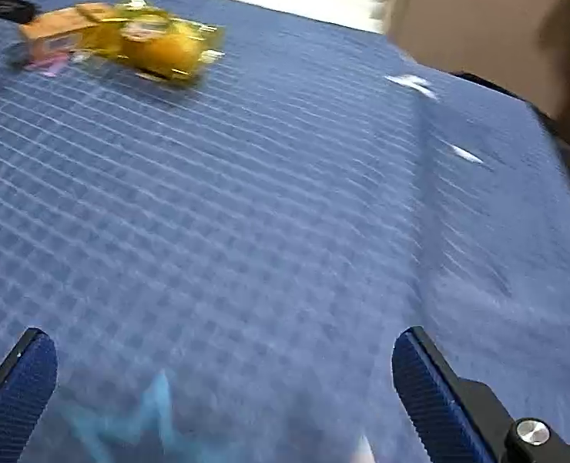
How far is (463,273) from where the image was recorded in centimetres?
34.8

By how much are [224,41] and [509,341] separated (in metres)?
0.363

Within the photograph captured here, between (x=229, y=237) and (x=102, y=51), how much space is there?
22.4 cm

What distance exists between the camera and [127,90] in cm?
33.8

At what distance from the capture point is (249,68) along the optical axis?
0.396 m

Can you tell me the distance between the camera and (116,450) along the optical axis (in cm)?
16.7

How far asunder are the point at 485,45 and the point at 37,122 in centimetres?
108.7

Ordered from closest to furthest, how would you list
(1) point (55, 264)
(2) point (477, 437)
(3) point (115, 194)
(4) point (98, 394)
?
(2) point (477, 437), (4) point (98, 394), (1) point (55, 264), (3) point (115, 194)

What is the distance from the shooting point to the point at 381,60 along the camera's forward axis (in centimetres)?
46.3

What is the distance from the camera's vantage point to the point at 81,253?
0.750ft

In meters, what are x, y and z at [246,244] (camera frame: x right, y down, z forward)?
(-0.021, 0.007, 0.257)

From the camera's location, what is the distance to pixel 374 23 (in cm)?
205.3

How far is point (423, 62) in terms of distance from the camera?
112.2cm

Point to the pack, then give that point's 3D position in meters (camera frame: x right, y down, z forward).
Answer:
(56, 33), at (-0.184, -0.162, 0.331)

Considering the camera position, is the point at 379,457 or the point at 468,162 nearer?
the point at 379,457

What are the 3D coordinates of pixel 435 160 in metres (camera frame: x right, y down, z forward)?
(0.136, -0.062, 0.408)

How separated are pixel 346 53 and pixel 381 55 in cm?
4.6

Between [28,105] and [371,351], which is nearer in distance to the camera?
[371,351]
